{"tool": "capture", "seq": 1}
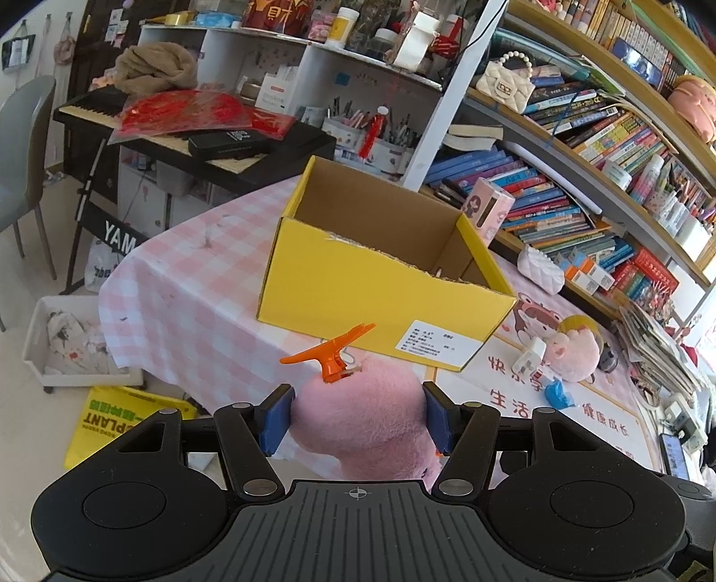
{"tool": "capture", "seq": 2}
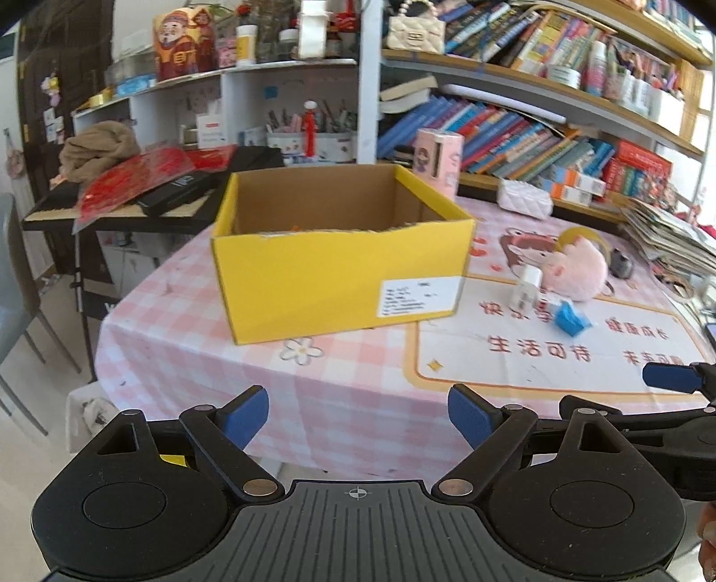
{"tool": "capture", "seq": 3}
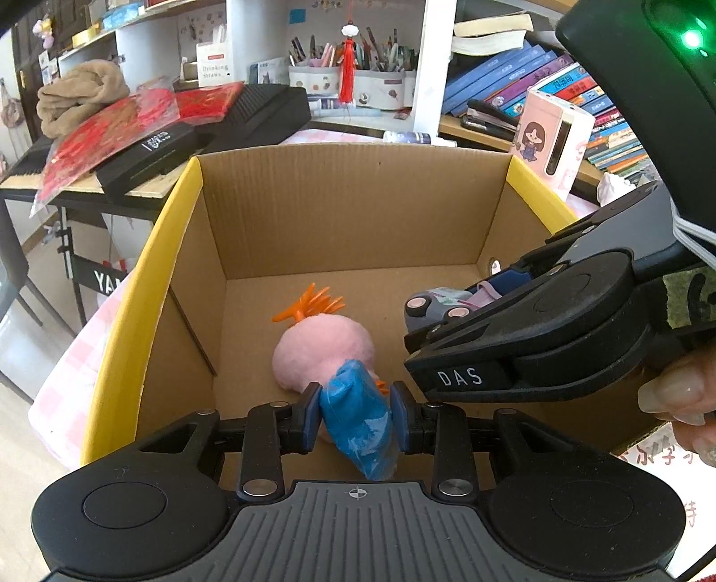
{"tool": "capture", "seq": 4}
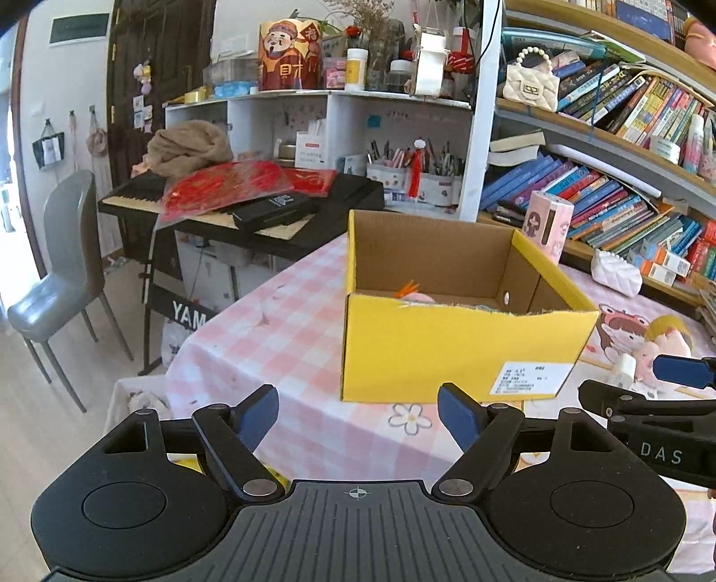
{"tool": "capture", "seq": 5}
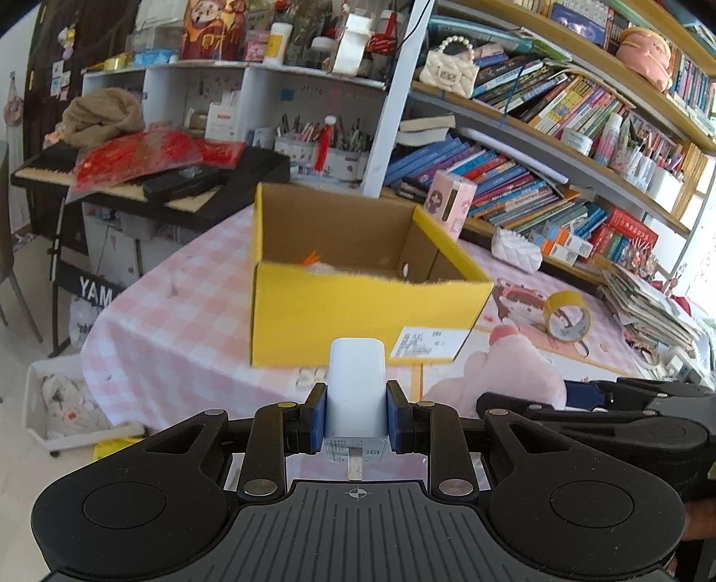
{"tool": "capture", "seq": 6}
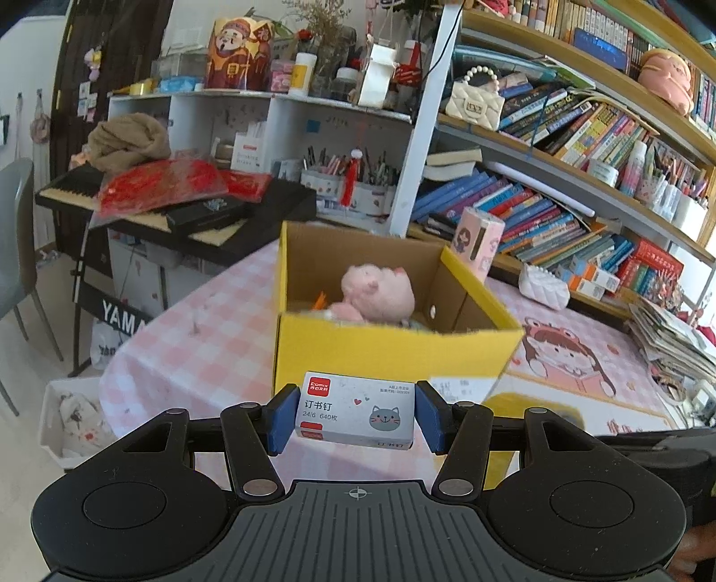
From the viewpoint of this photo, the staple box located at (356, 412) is 13.0 centimetres away.
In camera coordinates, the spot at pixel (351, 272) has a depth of 39.9 centimetres.
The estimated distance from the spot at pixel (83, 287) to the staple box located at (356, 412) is 128.9 centimetres.
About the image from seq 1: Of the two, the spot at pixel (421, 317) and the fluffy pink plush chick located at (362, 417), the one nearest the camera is the fluffy pink plush chick located at (362, 417).
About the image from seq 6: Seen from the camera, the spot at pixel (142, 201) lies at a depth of 61.5 centimetres.
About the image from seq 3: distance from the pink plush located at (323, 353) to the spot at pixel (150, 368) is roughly 8.9 centimetres
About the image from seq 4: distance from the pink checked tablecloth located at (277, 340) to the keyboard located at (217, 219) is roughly 43.0 centimetres
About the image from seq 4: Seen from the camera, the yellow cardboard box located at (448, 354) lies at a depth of 26.9 centimetres.
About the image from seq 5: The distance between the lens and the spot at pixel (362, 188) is 75.8 centimetres.
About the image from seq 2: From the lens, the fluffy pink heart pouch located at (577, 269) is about 36.8 centimetres away.
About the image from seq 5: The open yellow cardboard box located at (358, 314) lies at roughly 29.9 centimetres from the camera.
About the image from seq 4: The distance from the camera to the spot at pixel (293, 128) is 108.8 centimetres.
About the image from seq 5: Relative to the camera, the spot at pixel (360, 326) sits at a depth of 30.9 centimetres.
